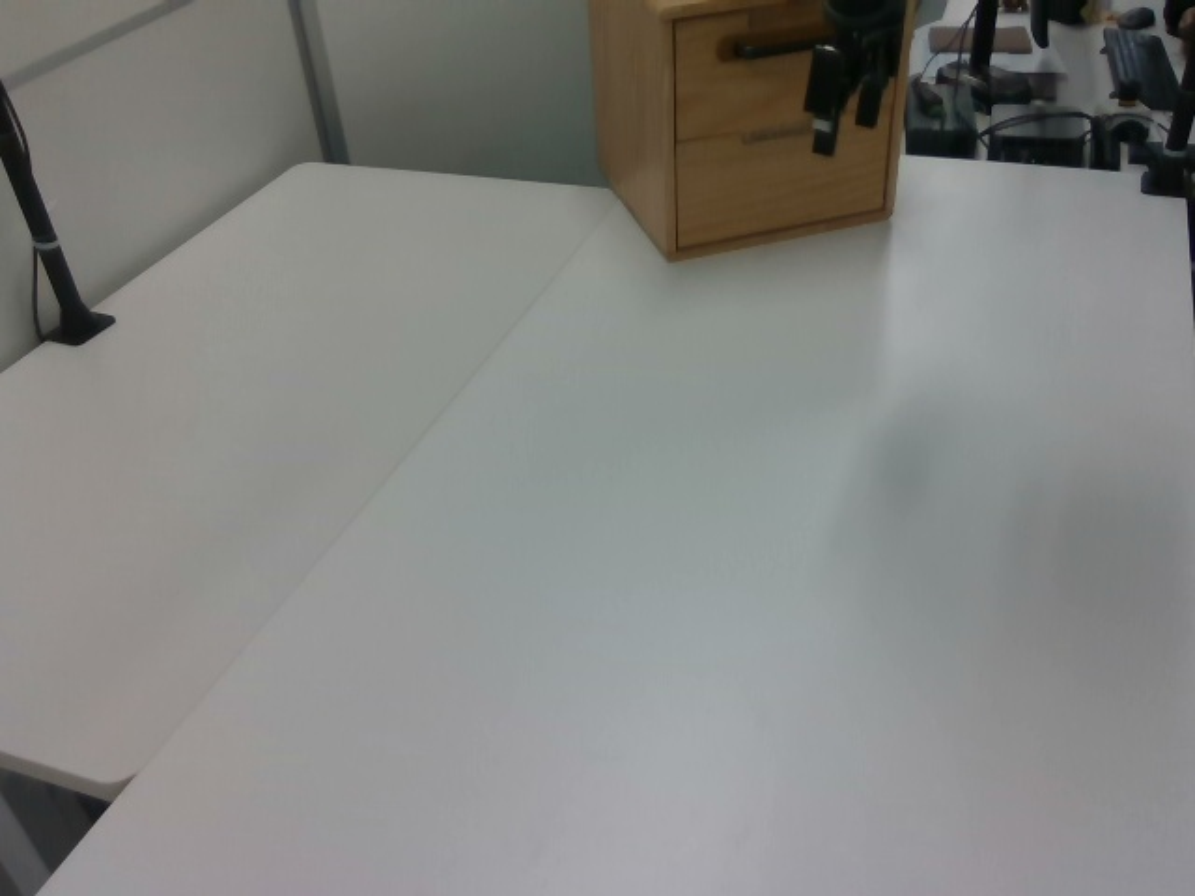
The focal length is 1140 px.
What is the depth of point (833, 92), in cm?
105.3
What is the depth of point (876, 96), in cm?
114.8
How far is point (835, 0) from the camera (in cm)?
104.5
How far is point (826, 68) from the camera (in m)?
1.044
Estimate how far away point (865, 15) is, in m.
1.035
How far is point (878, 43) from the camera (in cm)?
109.3
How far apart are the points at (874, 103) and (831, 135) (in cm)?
9.3
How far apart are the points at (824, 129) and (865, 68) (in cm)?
6.6
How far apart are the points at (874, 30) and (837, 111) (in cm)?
7.7
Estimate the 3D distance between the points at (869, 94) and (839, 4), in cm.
13.1
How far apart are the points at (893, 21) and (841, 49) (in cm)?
5.1
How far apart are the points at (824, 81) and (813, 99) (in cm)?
2.4
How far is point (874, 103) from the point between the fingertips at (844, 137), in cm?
5.0
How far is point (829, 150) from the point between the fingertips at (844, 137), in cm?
5.1
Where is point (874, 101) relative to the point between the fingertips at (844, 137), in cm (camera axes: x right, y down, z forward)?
3.2, -3.8, 0.9
